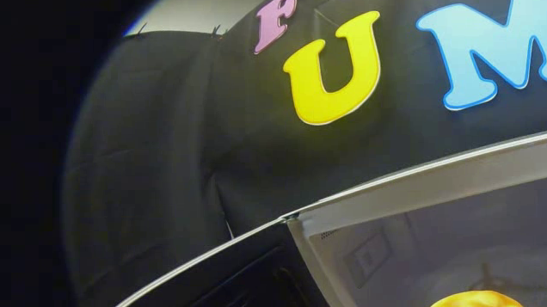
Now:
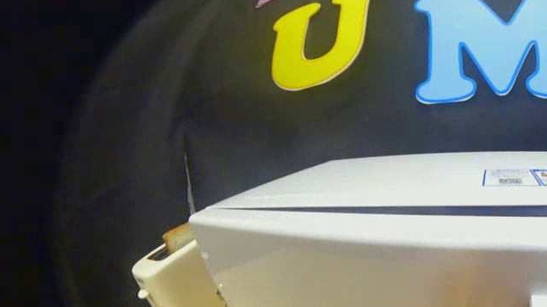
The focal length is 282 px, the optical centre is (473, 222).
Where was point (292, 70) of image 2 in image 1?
[317, 105]
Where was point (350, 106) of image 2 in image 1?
[384, 126]
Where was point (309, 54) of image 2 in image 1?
[330, 88]
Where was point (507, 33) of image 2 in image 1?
[508, 34]
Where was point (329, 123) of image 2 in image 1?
[368, 146]
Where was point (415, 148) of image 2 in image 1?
[458, 152]
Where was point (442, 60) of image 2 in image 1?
[459, 69]
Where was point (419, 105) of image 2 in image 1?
[449, 113]
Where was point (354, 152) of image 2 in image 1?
[400, 168]
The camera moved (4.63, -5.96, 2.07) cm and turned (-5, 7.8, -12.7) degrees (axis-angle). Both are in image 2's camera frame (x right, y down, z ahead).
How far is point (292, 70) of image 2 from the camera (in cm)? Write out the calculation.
In image 1: (317, 105)
Lens distortion: too large to triangulate
Estimated depth ≈ 45.9 cm
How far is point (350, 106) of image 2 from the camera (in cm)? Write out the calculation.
In image 1: (384, 126)
Lens distortion: too large to triangulate
Estimated depth ≈ 49.1 cm
